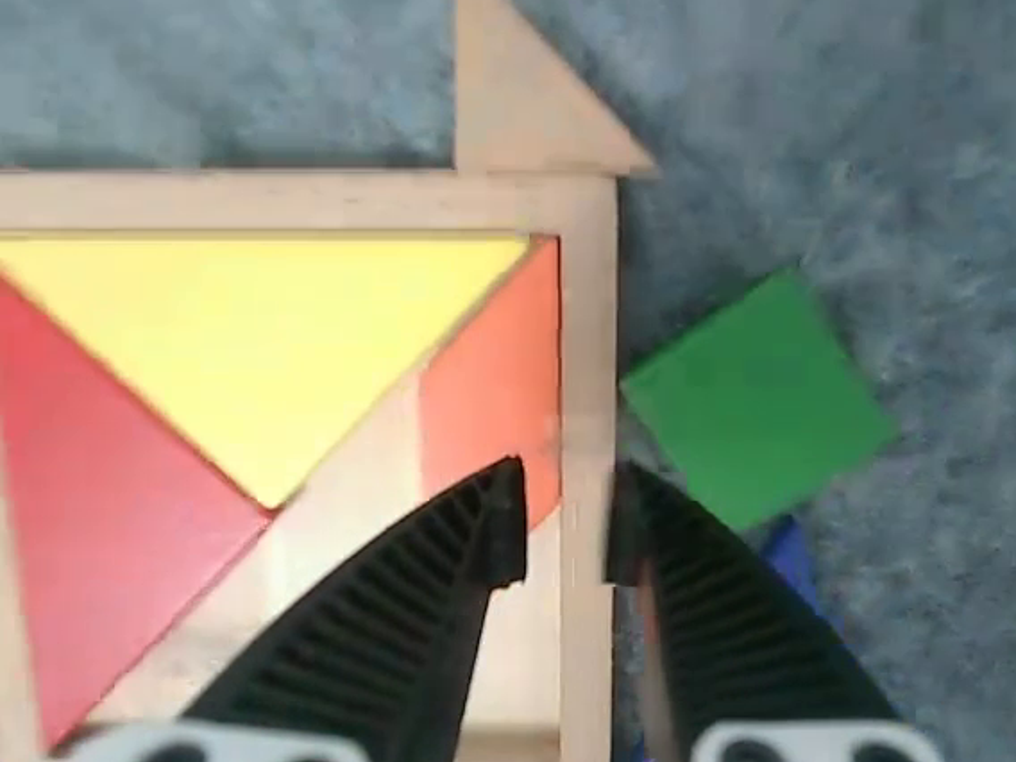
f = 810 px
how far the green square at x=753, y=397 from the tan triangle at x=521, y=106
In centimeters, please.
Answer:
7 cm
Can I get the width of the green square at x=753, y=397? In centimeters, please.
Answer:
4 cm
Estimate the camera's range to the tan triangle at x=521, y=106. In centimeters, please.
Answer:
14 cm
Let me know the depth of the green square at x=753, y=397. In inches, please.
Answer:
6 in
